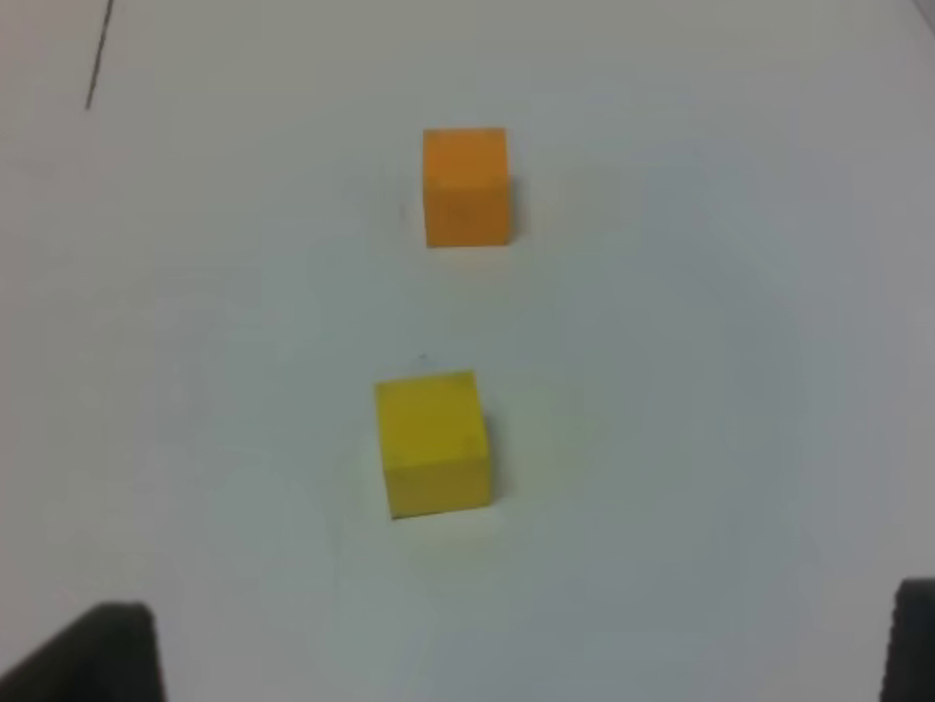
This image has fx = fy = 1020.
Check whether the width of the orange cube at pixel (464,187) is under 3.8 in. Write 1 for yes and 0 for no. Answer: 1
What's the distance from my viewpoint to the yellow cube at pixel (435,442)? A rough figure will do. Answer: 15 in
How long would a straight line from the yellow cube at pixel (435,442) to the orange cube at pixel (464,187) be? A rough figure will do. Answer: 6 in
